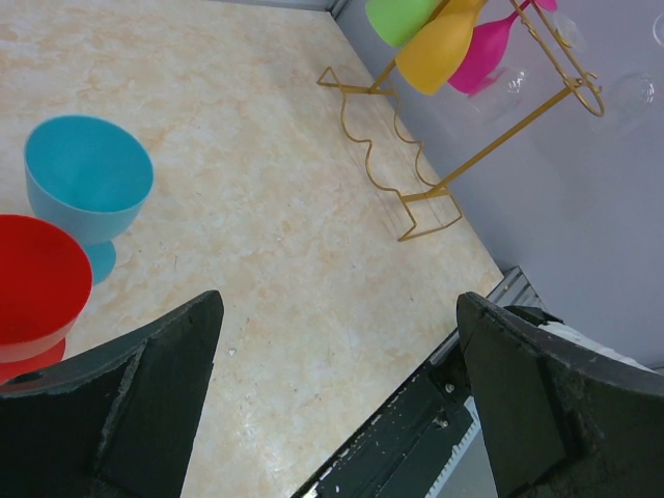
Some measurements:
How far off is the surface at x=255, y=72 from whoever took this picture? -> 68 cm
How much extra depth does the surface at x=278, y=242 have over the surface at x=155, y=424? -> 46 cm
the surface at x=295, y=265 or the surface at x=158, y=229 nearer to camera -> the surface at x=158, y=229
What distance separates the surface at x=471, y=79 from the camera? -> 66 cm
